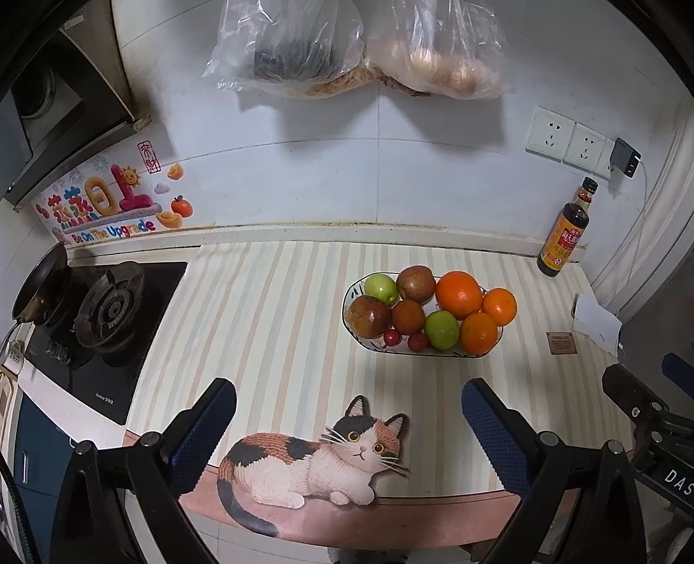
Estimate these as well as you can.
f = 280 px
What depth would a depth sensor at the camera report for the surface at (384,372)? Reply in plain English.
The distance between the lens and the surface at (384,372) is 40.2 centimetres.
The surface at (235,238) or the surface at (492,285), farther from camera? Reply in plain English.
Comparing the surface at (235,238) with the surface at (492,285), the object at greater depth is the surface at (235,238).
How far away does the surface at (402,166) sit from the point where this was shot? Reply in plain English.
The range from the camera to the surface at (402,166) is 44.7 centimetres.
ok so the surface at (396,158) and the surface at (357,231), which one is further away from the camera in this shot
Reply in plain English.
Given the surface at (396,158) and the surface at (357,231), the farther one from the lens is the surface at (357,231).
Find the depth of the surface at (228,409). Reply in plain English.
In camera coordinates, the surface at (228,409) has a depth of 9.7 centimetres.
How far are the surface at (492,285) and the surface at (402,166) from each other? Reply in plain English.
Measured point to point, the surface at (492,285) and the surface at (402,166) are 28.6 centimetres apart.
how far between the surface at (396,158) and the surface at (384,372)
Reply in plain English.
Measured point to point, the surface at (396,158) and the surface at (384,372) are 35.2 centimetres apart.
